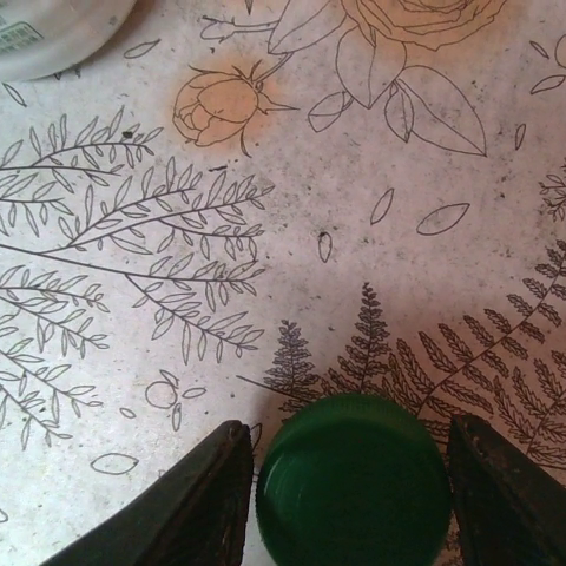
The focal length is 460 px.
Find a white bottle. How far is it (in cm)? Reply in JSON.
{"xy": [15, 40], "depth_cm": 8.7}
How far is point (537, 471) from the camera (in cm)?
6.8
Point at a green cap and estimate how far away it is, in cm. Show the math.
Pixel: (354, 489)
Edges: (260, 479), (447, 479)
Apparent span = 447 - 260 = 187 px
Real span ≈ 3.6 cm
Depth = focal length × real span / apparent span = 460 × 3.6 / 187 = 8.9 cm
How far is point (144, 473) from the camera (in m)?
0.10
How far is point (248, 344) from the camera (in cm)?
10.1
